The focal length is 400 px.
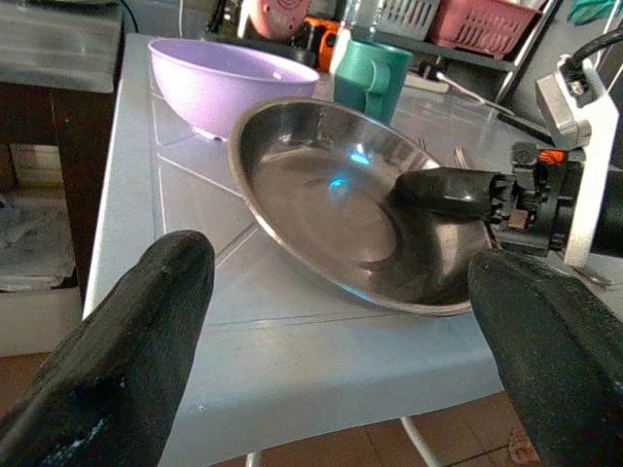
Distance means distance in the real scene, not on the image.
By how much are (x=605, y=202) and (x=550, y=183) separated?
0.027 m

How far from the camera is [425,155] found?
0.938 ft

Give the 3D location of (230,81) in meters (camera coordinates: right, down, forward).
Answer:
(-0.060, -0.107, 0.278)

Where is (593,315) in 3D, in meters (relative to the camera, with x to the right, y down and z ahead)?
(0.047, 0.014, 0.067)

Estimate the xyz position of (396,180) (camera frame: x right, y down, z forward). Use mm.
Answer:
(58, -38, 286)

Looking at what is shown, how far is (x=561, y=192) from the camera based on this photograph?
208 millimetres

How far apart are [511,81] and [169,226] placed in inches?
41.58

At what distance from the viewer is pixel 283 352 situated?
16.3 centimetres

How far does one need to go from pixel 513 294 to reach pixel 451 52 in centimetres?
97.6

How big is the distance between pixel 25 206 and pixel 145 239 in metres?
0.876

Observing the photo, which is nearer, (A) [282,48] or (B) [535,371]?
(B) [535,371]

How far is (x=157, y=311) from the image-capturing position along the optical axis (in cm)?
6.7

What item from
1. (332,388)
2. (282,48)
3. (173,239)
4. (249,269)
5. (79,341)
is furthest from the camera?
(282,48)

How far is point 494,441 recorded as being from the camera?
36.10 inches

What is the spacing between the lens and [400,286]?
220 mm

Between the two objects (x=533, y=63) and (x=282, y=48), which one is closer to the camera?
(x=282, y=48)

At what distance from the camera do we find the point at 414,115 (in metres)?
0.603

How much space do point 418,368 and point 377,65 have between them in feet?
0.936

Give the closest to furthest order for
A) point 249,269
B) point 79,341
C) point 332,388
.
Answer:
point 79,341, point 332,388, point 249,269

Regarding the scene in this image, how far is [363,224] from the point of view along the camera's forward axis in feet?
0.835

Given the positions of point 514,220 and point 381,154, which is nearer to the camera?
point 514,220

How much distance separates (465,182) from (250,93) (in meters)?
0.162

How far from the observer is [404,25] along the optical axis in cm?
85.0
